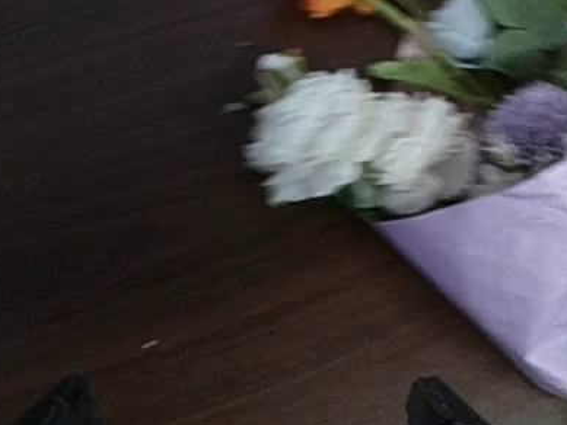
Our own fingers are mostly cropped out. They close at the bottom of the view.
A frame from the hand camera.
| lateral gap from the jaws to the purple paper seen at <550, 258> | Right by 127 millimetres. |
| lateral correction for the bouquet seen at <502, 149> | Right. |
| wrist cam up-down from the gripper axis to the bouquet seen at <502, 149> | Up by 1 millimetre. |
